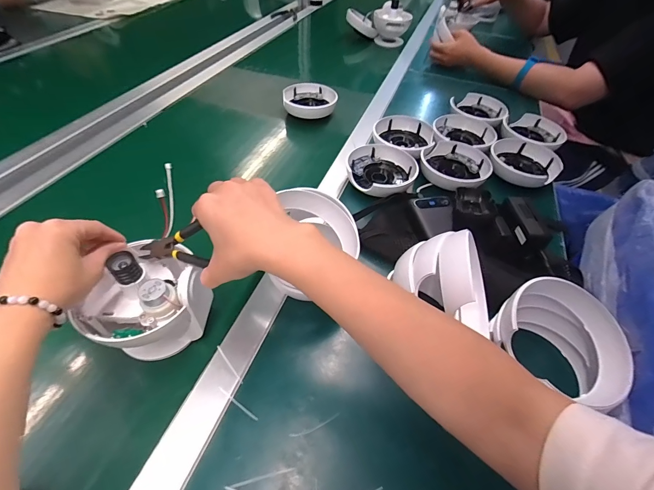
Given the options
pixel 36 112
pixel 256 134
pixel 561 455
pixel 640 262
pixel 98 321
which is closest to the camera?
pixel 561 455

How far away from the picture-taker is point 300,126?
0.697 metres

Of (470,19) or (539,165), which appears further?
(470,19)

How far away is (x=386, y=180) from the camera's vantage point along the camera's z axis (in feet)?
1.827

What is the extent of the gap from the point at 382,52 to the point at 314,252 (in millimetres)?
1119

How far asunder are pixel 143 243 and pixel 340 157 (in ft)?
1.235

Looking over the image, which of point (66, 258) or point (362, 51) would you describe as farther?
point (362, 51)

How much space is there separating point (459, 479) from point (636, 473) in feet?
0.540

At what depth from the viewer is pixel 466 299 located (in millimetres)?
274

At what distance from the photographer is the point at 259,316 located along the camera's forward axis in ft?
1.411

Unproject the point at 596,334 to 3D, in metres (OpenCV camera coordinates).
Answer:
(0.271, 0.090, 0.326)

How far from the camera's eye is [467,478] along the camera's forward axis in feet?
0.923

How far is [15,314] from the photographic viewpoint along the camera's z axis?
0.219 metres

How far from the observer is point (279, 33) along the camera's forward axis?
107.5 centimetres

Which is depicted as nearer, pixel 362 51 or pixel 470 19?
pixel 362 51

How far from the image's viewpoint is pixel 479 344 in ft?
0.725

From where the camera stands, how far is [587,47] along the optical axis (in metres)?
0.933

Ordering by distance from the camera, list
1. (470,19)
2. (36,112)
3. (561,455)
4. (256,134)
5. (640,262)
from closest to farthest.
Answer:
(561,455)
(640,262)
(256,134)
(36,112)
(470,19)

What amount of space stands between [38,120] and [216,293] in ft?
3.627

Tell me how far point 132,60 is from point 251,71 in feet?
3.231

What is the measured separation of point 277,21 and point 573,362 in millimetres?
1327

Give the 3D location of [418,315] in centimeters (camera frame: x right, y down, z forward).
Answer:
(6.3, 4.9, 22.2)

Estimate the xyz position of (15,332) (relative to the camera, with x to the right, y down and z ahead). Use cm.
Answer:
(-20.4, 5.8, 21.2)
